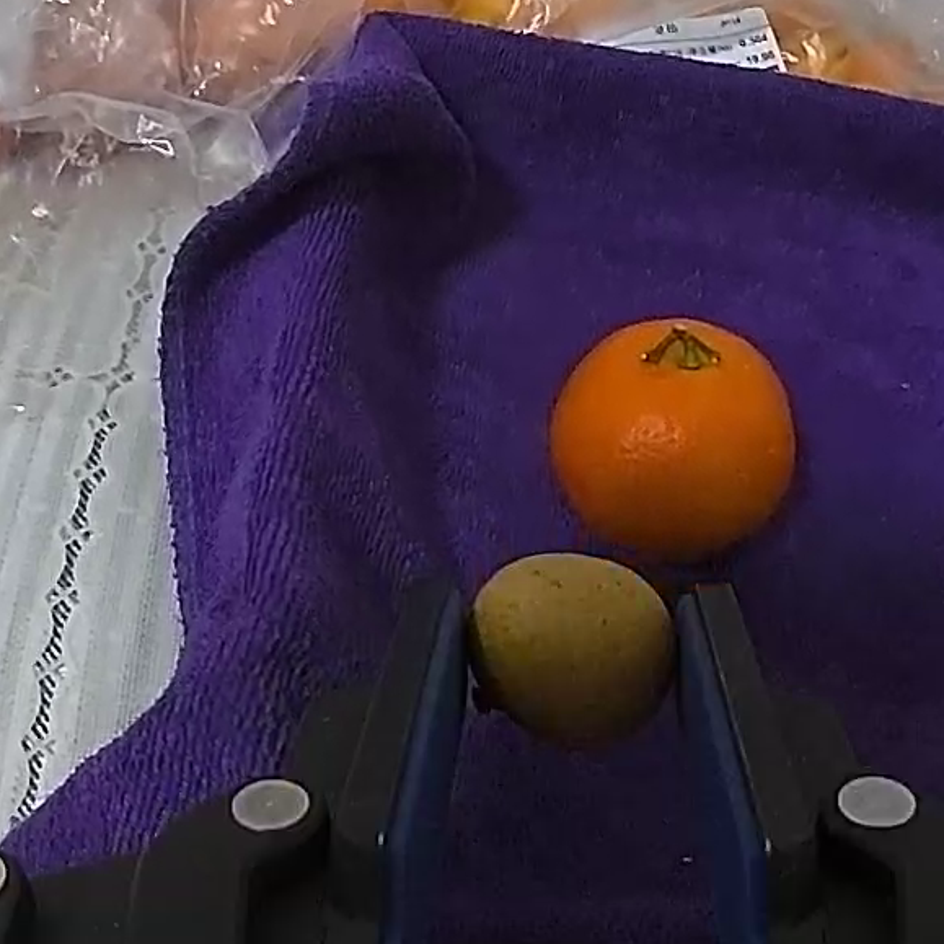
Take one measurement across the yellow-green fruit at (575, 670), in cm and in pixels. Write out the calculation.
Real size ≈ 2.3 cm
Edges: (567, 552), (581, 748)
Size in pixels = √((581 - 567)² + (748 - 552)²) = 196 px
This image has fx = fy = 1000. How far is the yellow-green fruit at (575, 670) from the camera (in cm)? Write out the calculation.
Distance = focal length × real size / size in pixels = 1000 × 2.3 / 196 = 11.7 cm
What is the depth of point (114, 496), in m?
0.169
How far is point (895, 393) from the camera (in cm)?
22.1
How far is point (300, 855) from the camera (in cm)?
7.2
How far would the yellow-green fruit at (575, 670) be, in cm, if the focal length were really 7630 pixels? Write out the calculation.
Distance = focal length × real size / size in pixels = 7630 × 2.3 / 196 = 89.5 cm
